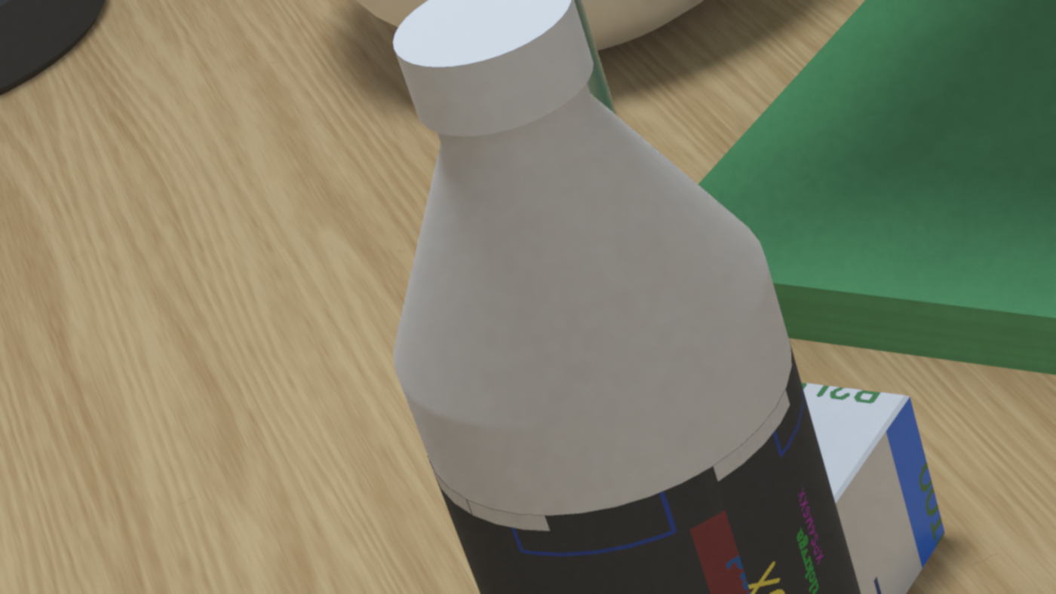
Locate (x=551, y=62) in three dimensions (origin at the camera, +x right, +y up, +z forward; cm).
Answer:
(0.4, 3.7, 41.6)

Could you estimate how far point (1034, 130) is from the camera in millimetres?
680

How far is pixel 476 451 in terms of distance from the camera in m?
0.437

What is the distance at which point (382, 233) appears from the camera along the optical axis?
2.518ft

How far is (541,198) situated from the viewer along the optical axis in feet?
1.389

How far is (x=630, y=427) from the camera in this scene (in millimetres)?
427

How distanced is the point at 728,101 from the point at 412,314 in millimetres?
344

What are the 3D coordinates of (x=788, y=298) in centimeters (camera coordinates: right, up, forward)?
(6.5, 0.0, 65.5)

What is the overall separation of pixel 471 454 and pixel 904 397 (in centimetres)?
15.3

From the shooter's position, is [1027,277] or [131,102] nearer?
[1027,277]

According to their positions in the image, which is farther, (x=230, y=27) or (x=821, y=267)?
(x=230, y=27)

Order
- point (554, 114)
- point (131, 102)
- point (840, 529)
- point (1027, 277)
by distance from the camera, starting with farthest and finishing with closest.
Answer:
point (131, 102) → point (1027, 277) → point (840, 529) → point (554, 114)

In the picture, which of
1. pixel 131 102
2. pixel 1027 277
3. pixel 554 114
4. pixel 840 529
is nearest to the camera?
pixel 554 114

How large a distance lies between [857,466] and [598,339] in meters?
0.138

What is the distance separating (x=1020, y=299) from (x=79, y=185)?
1.149 feet

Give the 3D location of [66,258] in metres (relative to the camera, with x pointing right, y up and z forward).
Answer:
(-0.142, 0.012, 0.811)

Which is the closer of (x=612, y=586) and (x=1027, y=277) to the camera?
(x=612, y=586)

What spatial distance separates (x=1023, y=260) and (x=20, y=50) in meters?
0.421

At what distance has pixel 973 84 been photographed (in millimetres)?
708

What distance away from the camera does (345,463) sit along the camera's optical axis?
2.211 feet

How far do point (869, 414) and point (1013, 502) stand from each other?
0.048 metres

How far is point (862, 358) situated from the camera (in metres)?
0.648

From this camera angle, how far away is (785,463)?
1.476 ft
